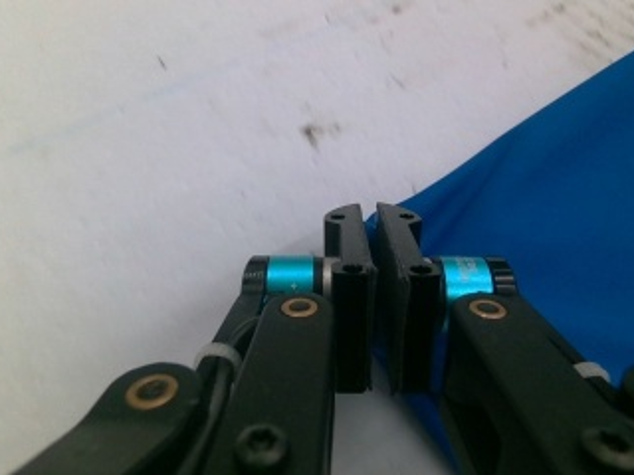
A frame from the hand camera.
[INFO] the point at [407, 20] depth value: 17.4 cm
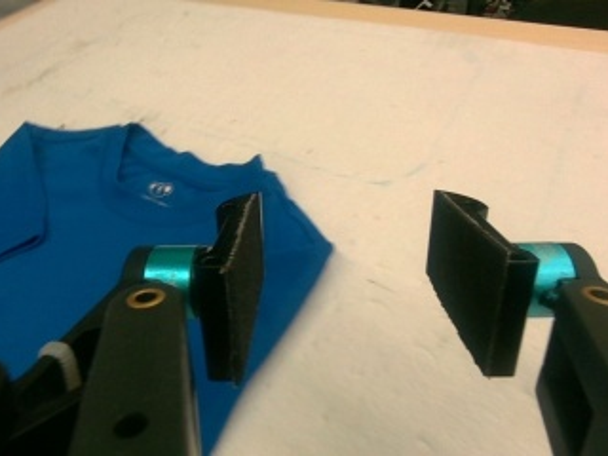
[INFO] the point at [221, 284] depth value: 7.7 cm
